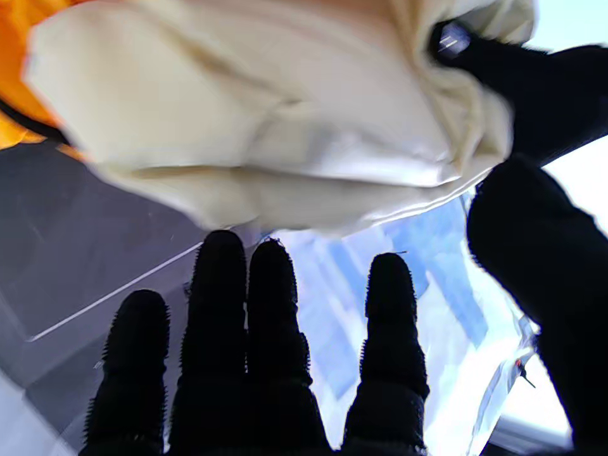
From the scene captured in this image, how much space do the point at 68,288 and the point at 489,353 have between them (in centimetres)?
97.7

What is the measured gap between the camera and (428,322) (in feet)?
2.655

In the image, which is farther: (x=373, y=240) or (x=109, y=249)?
(x=373, y=240)

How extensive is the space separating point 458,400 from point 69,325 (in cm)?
83.7

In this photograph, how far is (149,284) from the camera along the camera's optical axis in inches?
19.27

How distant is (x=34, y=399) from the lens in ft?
1.370

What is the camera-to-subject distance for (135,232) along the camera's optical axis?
48.4 centimetres

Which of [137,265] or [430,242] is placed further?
[430,242]

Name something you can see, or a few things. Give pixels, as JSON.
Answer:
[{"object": "cream fabric", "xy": [270, 127]}]

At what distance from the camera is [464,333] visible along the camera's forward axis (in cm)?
87.5

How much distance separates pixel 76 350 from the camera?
1.452 feet

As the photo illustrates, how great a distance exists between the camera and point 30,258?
1.384 feet

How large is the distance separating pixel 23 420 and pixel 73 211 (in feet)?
0.837

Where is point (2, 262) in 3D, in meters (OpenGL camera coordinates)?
(-0.354, -0.041, -0.409)

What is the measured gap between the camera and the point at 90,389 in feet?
1.473

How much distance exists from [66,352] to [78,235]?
0.148 m

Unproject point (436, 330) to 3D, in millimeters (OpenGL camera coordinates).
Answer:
(318, -246, -821)
